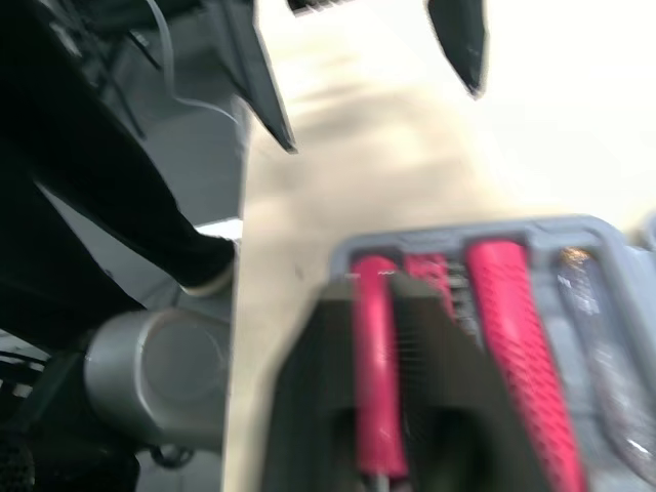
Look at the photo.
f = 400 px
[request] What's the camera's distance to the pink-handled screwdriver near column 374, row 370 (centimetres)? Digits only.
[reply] 7.0
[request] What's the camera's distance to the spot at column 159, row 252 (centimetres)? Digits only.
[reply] 98.1
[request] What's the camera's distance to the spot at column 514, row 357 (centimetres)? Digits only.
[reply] 15.4
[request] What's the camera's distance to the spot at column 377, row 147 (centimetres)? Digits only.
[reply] 26.2
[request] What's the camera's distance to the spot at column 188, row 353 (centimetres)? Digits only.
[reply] 31.4
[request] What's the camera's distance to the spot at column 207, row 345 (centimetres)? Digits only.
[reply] 32.9
